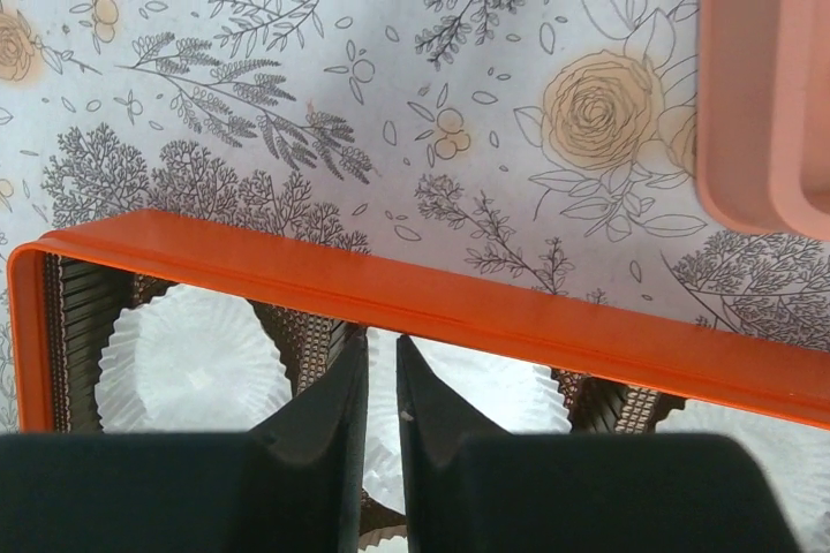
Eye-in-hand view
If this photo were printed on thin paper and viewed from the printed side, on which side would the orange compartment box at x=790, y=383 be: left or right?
right

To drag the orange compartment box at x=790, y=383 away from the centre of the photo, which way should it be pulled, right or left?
right

